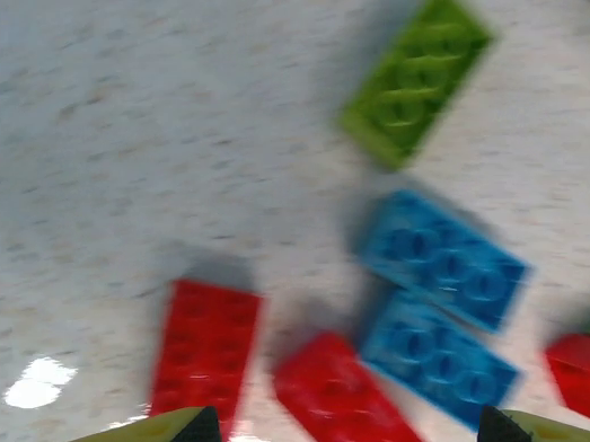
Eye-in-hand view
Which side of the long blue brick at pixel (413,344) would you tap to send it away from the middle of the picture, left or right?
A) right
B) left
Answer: B
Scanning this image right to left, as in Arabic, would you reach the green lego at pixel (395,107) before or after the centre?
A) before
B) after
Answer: A
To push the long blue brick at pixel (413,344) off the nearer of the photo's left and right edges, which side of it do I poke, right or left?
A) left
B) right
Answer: A
